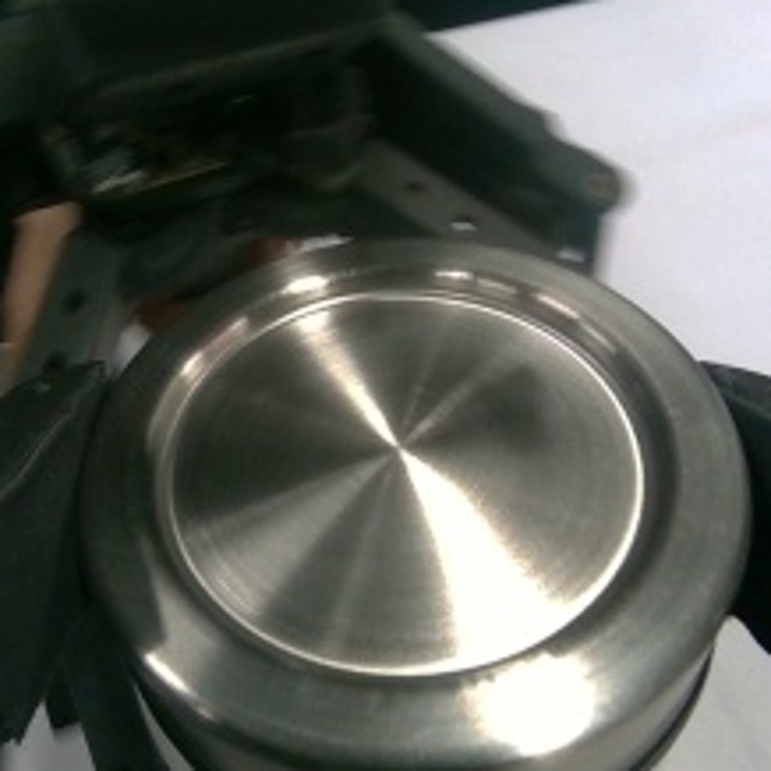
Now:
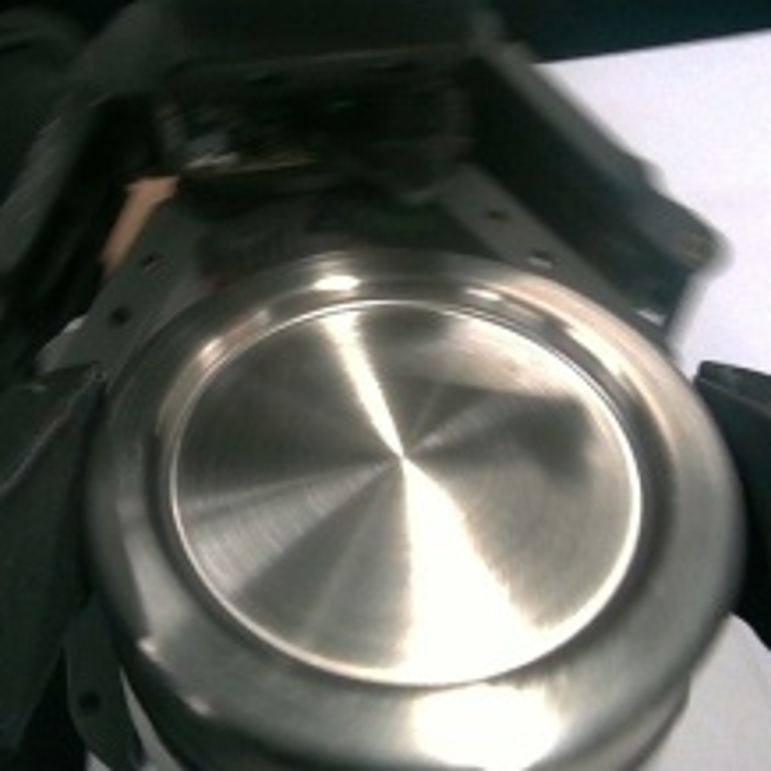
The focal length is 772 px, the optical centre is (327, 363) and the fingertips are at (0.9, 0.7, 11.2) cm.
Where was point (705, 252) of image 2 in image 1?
[613, 190]
